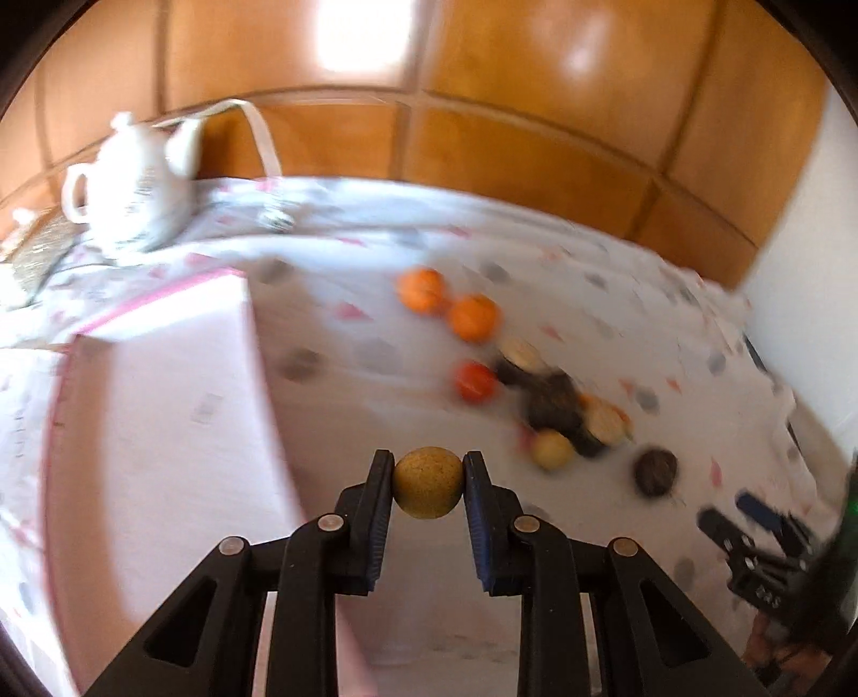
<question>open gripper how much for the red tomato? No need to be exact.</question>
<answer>0.03 m</answer>
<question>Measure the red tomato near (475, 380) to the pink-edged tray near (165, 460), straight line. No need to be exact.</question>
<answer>0.21 m</answer>
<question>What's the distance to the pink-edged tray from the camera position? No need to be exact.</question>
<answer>0.15 m</answer>
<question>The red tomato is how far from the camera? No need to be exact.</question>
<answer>0.22 m</answer>
